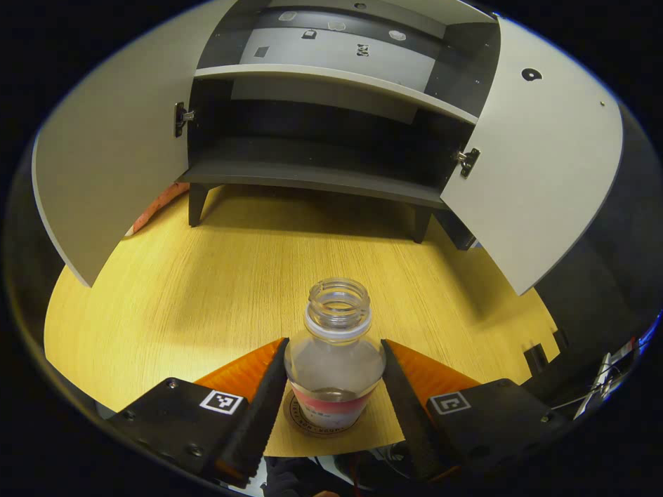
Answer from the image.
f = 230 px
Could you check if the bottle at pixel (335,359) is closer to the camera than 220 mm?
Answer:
yes
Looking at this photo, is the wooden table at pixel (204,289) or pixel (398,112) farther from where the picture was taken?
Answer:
pixel (398,112)
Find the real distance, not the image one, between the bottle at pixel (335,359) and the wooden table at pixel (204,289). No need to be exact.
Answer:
About 233 mm, straight-line.
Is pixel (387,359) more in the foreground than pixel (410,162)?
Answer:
yes
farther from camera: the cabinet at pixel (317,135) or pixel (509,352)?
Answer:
The more distant is the cabinet at pixel (317,135).
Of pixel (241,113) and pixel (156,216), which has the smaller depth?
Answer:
Pixel (156,216) sits closer.
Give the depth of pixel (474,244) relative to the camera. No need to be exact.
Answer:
446 mm or so.
